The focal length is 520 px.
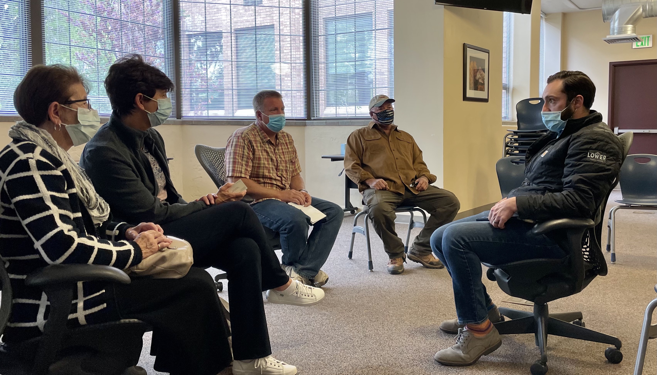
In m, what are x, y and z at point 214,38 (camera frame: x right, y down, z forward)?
(-1.28, -1.66, 5.79)

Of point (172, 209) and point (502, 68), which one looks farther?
point (502, 68)

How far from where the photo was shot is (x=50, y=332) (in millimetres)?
1165

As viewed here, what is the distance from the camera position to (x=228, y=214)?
180 centimetres

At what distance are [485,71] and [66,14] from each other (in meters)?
4.15

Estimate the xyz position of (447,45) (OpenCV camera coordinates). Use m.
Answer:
(1.08, -1.29, 4.71)

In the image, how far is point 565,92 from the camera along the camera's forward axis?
201 cm

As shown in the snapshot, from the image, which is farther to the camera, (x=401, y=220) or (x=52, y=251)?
(x=401, y=220)

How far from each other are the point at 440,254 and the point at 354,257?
1.70m

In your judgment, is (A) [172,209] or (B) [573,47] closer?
(A) [172,209]

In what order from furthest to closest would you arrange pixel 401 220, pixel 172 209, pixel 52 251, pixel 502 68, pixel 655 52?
pixel 655 52
pixel 502 68
pixel 401 220
pixel 172 209
pixel 52 251

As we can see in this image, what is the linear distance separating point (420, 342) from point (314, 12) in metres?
4.71

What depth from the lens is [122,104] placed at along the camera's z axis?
1880mm

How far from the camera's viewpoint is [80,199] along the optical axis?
142 cm

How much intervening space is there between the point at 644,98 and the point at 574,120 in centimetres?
764

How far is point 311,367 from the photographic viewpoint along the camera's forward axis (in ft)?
6.35

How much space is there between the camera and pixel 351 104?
591 cm

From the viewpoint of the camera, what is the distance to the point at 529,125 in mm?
5180

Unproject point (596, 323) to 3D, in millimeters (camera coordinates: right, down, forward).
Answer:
(1225, 619, 2365)

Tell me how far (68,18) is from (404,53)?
3192 millimetres

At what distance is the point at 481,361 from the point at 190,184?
14.3ft

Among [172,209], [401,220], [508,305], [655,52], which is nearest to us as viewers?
[172,209]

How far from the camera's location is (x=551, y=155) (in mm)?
1950
